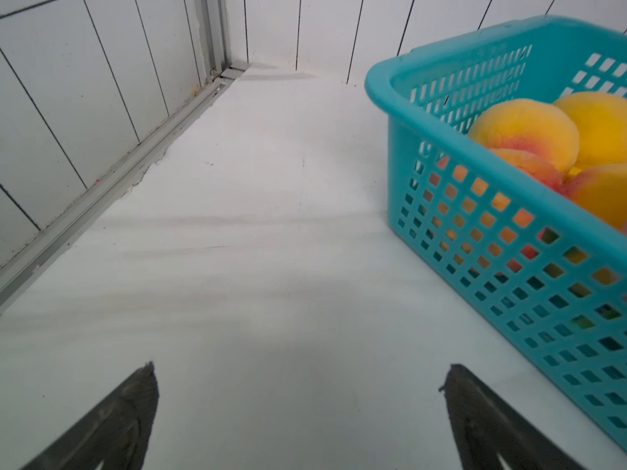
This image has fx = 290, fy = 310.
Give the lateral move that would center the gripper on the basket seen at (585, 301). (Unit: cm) Just about 12.1 cm to the right.
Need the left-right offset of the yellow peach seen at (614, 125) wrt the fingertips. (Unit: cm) Maybe 22.5 cm to the right.
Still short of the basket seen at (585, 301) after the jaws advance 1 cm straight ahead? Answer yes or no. Yes.
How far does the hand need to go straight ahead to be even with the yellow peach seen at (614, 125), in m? 0.145 m more.
